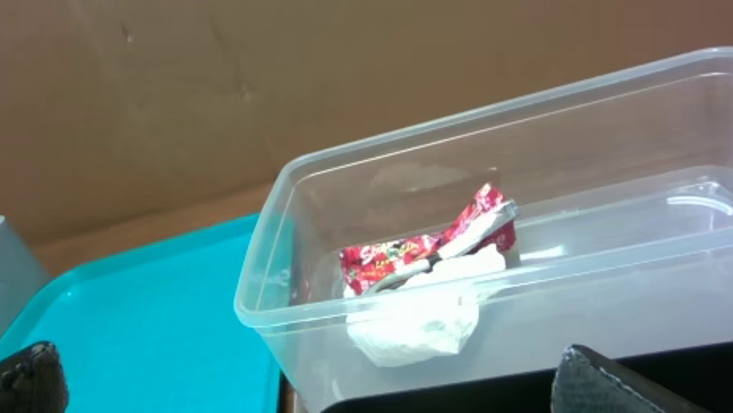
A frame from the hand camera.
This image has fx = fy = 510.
### How far does the camera sit from pixel (304, 149)?
A. 62.7 centimeters
B. 90.1 centimeters
C. 43.6 centimeters
A

### Which is nearer in depth, pixel (642, 168) or pixel (60, 160)?
A. pixel (642, 168)
B. pixel (60, 160)
A

### In this picture, how far from the camera is pixel (708, 159)?
A. 39.5 centimeters
B. 18.3 centimeters
C. 8.5 centimeters
D. 3.9 centimeters
A

### How much distance separates the camera from pixel (15, 295)?
A. 105.5 centimeters
B. 49.4 centimeters
B

### How far is pixel (16, 29) from where the picture was taken?
A. 26.5 centimeters
B. 53.9 centimeters
C. 6.4 centimeters
D. 13.0 centimeters
B

### what depth is pixel (582, 26) at
A. 97.1 centimeters
B. 55.8 centimeters
C. 32.0 centimeters
B

### What's the straight distance from pixel (16, 29) over to pixel (15, 295)?
A. 15.6 centimeters
B. 30.3 centimeters
B

